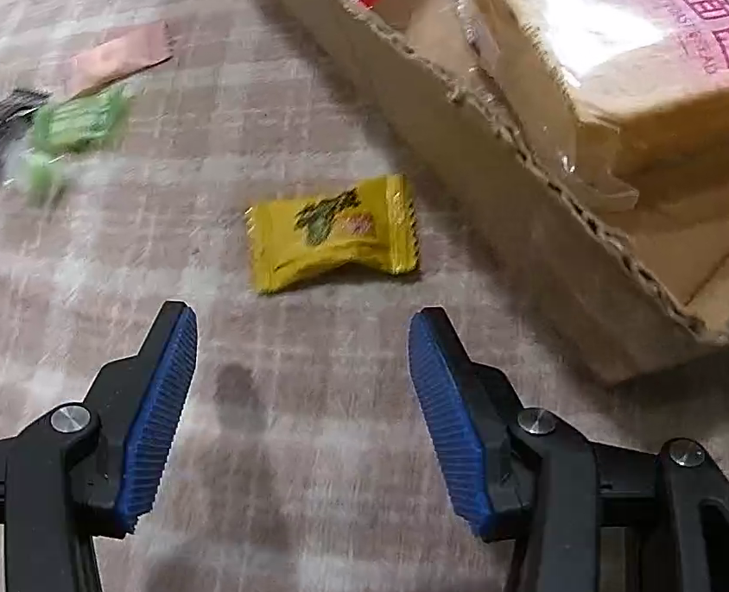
**Question:** Give me the range from the camera to pixel [269, 72]. (Unit: cm)
**Answer:** 16.8 cm

**Question:** Give me the direct distance from pixel [75, 368] to pixel [706, 337]. (Unit: cm)
**Answer:** 16.2 cm

**Question:** How far from the camera would you say pixel [75, 368] is (cm)?
**Answer:** 14.9 cm

